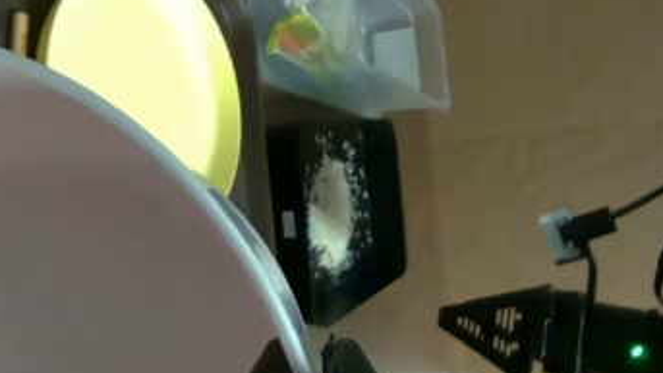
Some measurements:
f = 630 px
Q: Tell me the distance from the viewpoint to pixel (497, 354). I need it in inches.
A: 18.1
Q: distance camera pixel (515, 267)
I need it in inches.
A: 43.1
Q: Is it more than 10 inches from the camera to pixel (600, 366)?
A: Yes.
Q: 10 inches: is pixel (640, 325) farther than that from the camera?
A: Yes.
